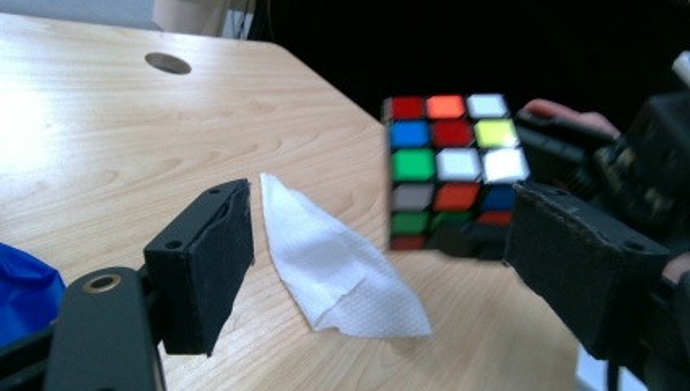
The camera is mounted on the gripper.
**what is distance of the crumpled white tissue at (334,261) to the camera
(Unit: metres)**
0.282 m.

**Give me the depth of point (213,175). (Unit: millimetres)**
That's 299 mm.

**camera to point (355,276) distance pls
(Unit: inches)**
I'd say 11.1 in.

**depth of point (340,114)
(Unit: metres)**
Close to 0.512 m.

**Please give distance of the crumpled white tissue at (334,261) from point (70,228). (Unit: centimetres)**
Around 17.5 cm, point to point.

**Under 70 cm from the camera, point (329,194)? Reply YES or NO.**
YES.

